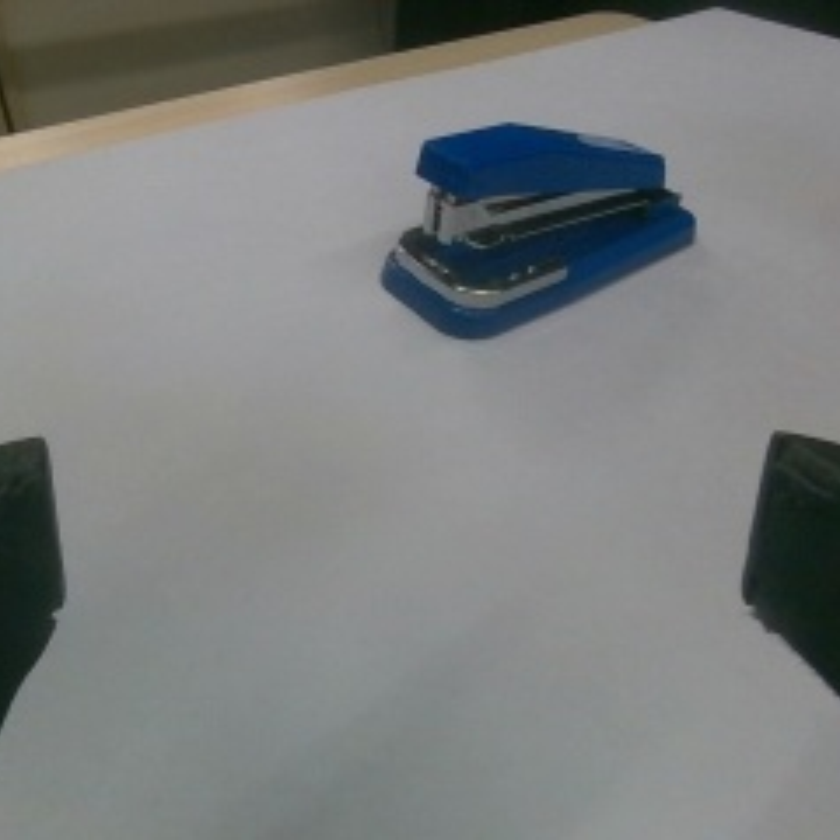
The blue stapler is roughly 68 mm across.
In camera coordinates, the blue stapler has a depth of 284 mm.
